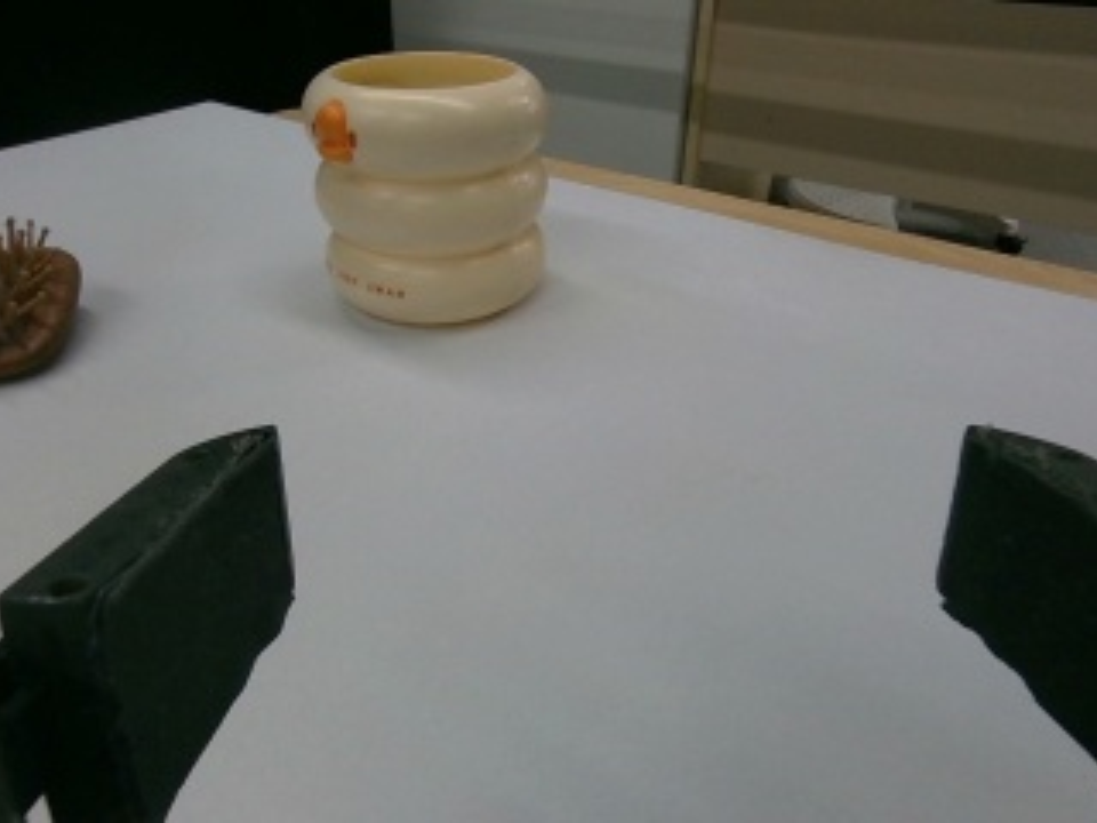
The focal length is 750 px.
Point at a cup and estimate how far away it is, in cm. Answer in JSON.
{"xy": [423, 118], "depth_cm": 27.8}
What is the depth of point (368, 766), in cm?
16.7
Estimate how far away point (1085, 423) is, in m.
0.28
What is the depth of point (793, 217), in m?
0.51
